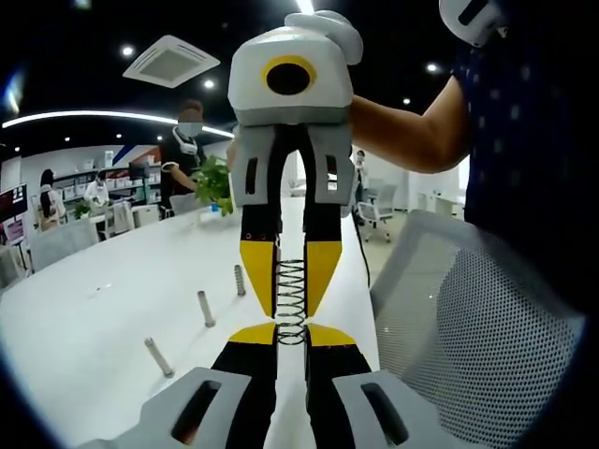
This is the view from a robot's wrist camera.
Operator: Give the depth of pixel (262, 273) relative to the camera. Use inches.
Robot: 4.4 inches
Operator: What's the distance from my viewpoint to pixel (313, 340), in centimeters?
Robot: 8.5 centimeters
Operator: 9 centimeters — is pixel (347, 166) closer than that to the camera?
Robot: no
